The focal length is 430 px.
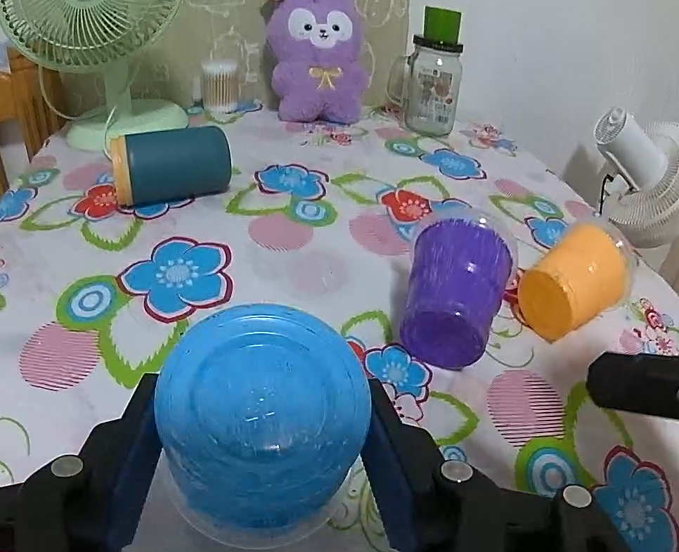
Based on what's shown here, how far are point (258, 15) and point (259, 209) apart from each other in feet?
1.25

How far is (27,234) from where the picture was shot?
314 millimetres

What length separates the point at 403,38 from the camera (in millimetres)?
636

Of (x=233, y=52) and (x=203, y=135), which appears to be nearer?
(x=203, y=135)

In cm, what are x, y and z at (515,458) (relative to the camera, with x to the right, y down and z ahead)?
(10.3, 10.0, 21.4)

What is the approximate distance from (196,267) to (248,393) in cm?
23.0

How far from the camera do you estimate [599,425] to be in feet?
0.77

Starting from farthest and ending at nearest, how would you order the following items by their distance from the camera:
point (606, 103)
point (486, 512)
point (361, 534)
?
point (606, 103) > point (361, 534) > point (486, 512)

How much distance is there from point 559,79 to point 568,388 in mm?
736

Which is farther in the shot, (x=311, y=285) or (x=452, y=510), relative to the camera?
(x=311, y=285)

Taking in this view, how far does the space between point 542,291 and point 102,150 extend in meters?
0.50

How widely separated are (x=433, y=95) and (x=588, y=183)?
600 mm

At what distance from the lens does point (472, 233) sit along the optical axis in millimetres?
261

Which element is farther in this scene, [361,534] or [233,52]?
[233,52]

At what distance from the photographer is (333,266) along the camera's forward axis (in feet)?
1.08

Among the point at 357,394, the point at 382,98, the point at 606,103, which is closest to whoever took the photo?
the point at 357,394

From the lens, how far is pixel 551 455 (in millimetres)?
216

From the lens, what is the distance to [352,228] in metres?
0.37

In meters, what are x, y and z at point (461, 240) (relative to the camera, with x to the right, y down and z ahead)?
(0.076, -0.021, 0.259)

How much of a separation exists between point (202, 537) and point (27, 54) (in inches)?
19.62

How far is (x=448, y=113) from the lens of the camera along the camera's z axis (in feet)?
1.89

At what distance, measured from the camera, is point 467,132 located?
0.65 m

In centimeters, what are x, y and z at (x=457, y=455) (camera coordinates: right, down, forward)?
(6.7, 9.5, 21.3)
